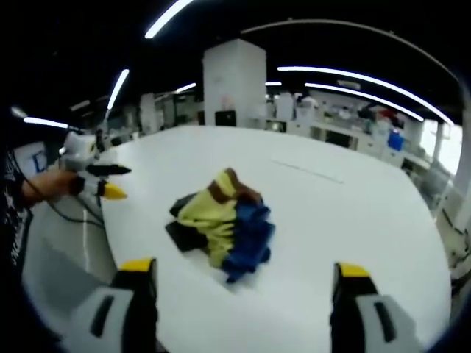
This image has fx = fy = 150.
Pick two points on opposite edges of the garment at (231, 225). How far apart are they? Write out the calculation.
Physical size ~ 13.5 cm
Edges: (198, 249), (263, 203)
Apparent size = sqrt((263 - 198)**2 + (249 - 203)**2) = 80 px
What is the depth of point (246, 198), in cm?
25.4
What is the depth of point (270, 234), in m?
0.249
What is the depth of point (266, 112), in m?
2.515
